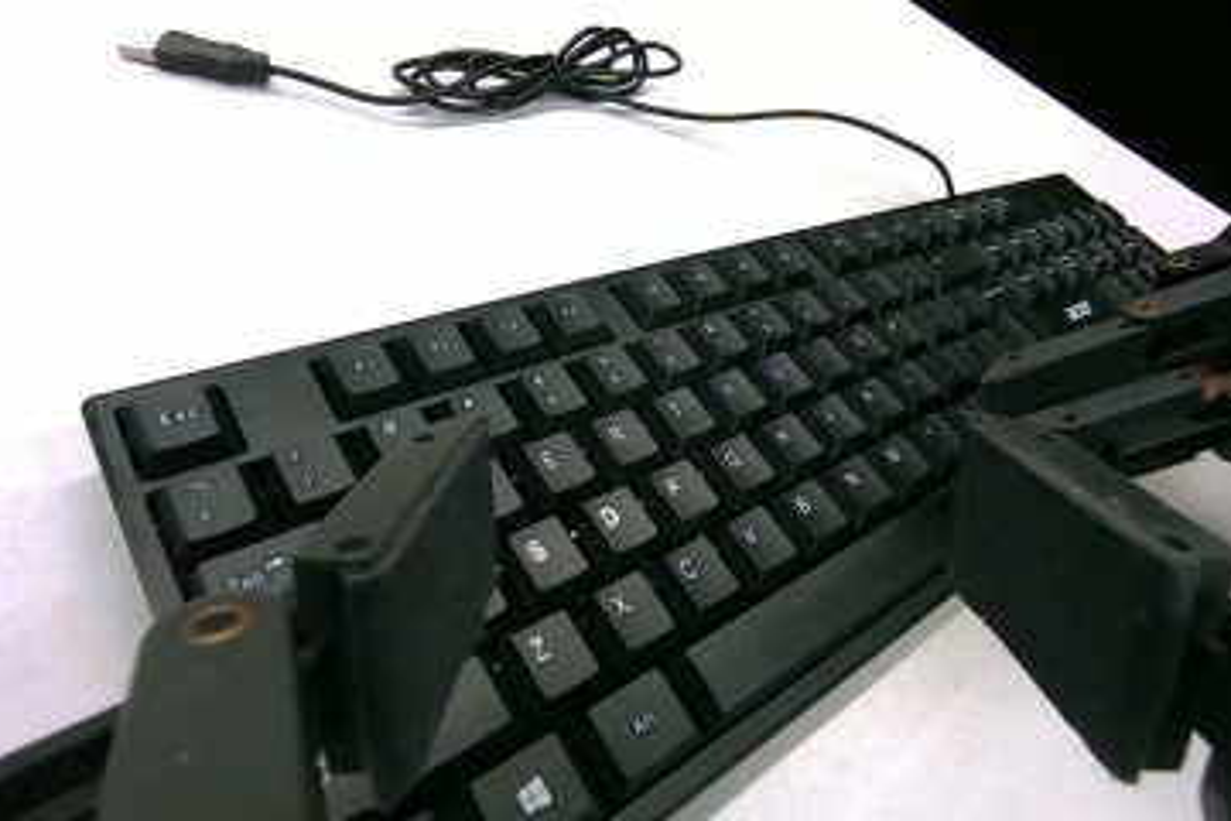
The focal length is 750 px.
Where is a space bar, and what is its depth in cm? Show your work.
Location: (750, 658)
Opposite edges: (804, 580), (842, 637)
Size in pixels = sqrt((842 - 804)**2 + (637 - 580)**2) = 69 px
True size ~ 1.5 cm
Depth = focal length * true size / size in pixels = 750 * 1.5 / 69 = 16.3 cm
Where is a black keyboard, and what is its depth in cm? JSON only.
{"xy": [719, 388], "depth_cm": 20.1}
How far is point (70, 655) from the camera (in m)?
0.136
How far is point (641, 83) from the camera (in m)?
0.341
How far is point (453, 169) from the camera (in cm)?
26.8
